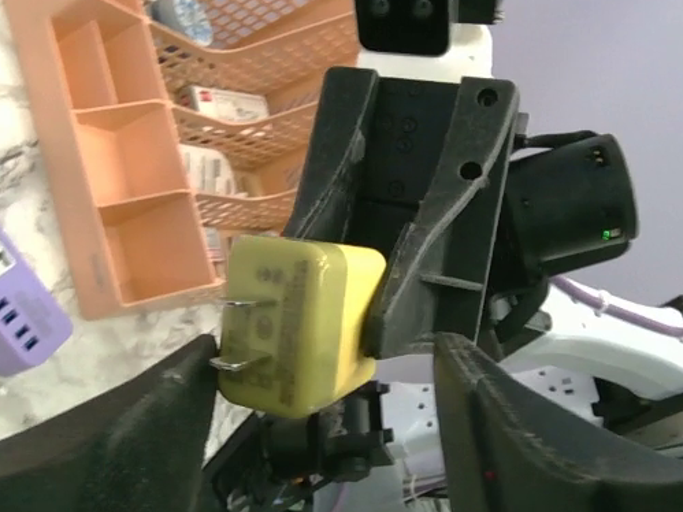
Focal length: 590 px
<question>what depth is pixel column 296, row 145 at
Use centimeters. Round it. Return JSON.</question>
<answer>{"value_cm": 74}</answer>
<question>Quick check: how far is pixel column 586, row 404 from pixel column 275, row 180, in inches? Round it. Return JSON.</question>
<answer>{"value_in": 18}</answer>
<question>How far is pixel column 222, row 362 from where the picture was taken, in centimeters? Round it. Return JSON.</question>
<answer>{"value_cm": 14}</answer>
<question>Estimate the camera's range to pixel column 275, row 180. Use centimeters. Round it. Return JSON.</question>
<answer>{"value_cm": 76}</answer>
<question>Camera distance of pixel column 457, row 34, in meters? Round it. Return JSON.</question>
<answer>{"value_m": 0.25}</answer>
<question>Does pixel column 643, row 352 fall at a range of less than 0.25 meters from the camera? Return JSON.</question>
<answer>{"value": false}</answer>
